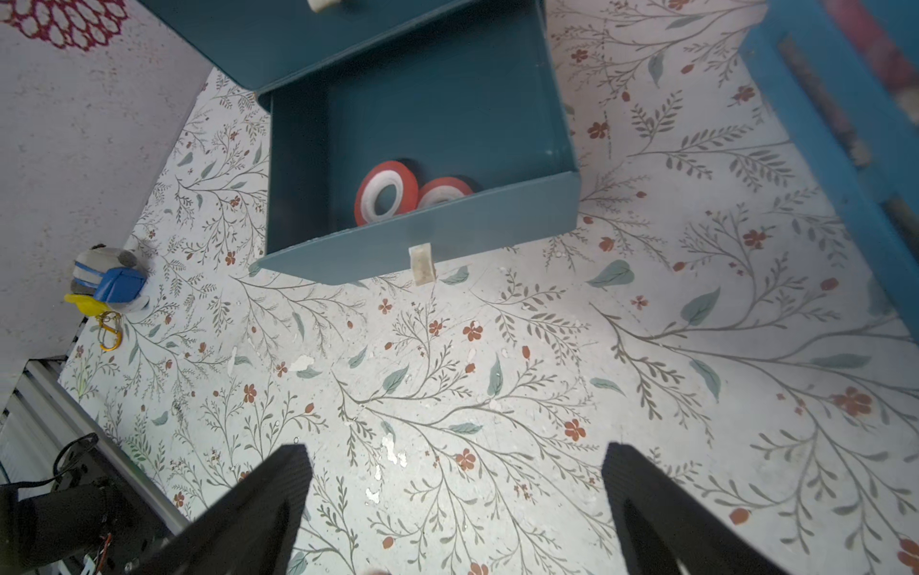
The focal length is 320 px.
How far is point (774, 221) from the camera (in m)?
0.23
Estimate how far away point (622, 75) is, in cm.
29.3
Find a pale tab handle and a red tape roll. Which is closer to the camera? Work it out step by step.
Pale tab handle: at (419, 252), depth ~ 19.2 cm
Red tape roll: at (390, 174), depth ~ 23.1 cm
Comparison: 19.2 < 23.1
Answer: pale tab handle
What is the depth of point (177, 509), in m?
0.34
